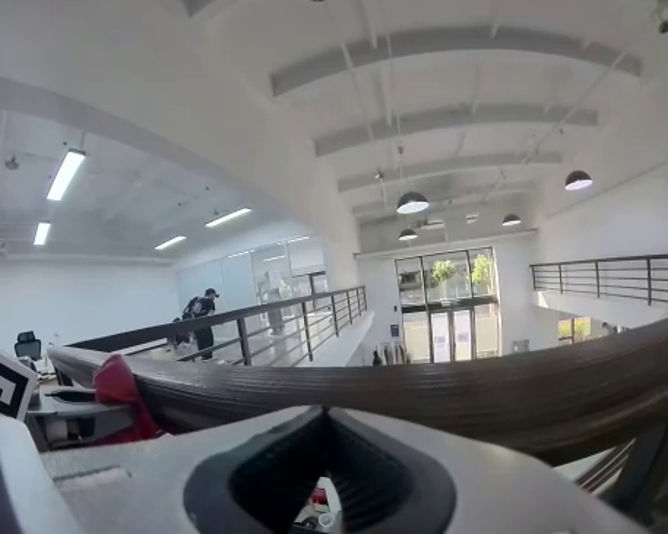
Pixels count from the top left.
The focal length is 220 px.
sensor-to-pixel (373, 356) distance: 719 cm.
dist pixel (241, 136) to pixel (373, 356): 723 cm.
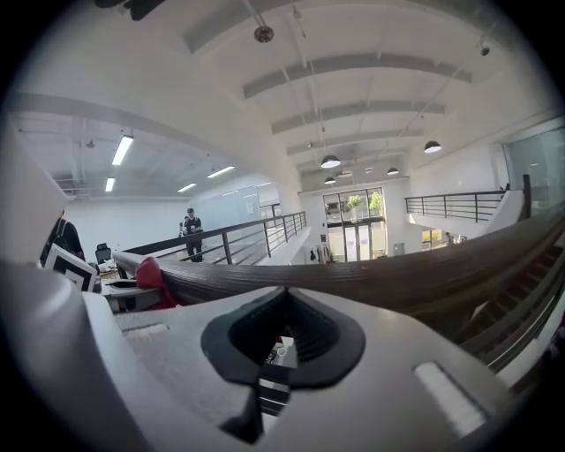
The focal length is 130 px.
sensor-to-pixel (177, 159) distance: 377 cm.
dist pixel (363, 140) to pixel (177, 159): 676 cm.
